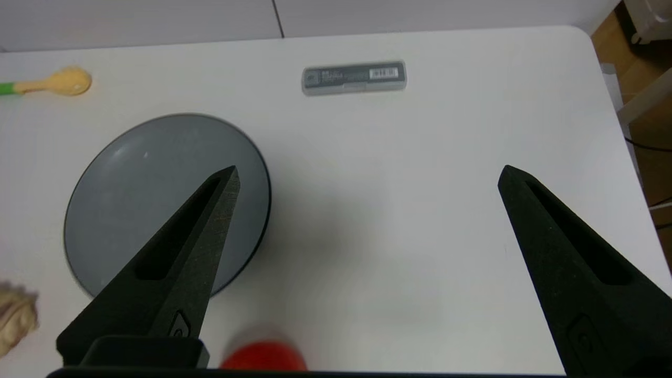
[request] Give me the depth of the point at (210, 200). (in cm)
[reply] About 10.4 centimeters
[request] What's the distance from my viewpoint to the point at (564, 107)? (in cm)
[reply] About 41.9 centimeters
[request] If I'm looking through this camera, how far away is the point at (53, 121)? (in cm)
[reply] About 45.2 centimeters
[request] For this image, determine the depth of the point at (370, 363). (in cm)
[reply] About 31.8 centimeters
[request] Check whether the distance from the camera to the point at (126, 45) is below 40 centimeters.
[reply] No
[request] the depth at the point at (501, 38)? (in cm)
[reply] About 47.0 centimeters
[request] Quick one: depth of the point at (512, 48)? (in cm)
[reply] About 46.1 centimeters
